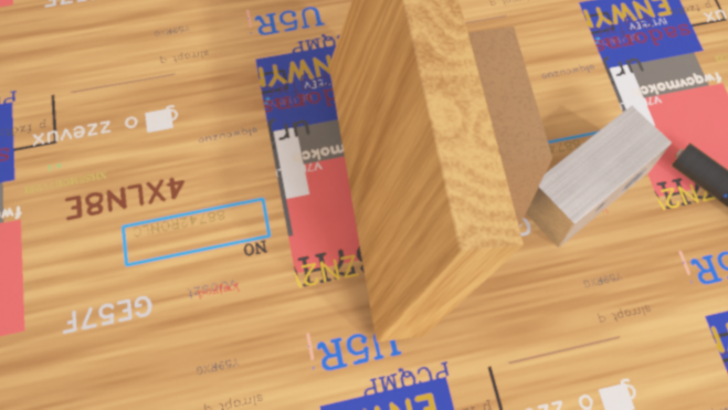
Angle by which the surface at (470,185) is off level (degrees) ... 13 degrees
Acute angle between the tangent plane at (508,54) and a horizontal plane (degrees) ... 0 degrees
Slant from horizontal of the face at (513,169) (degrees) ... 89 degrees
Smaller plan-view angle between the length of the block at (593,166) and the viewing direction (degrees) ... 51 degrees
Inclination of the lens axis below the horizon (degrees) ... 68 degrees
